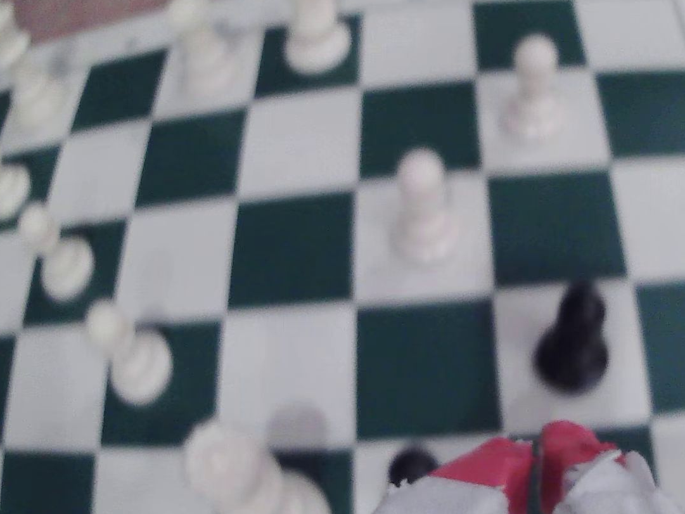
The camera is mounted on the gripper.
Which is further into the scene, the point at column 63, row 100 or the point at column 263, row 252? Answer: the point at column 63, row 100
Which is further into the scene, the point at column 170, row 478 or the point at column 566, row 457? Answer: the point at column 170, row 478
Which is further into the scene, the point at column 210, row 450 or the point at column 654, row 38? Answer: the point at column 654, row 38
Camera-to-point at column 88, row 43 range? Answer: around 29.0 centimetres
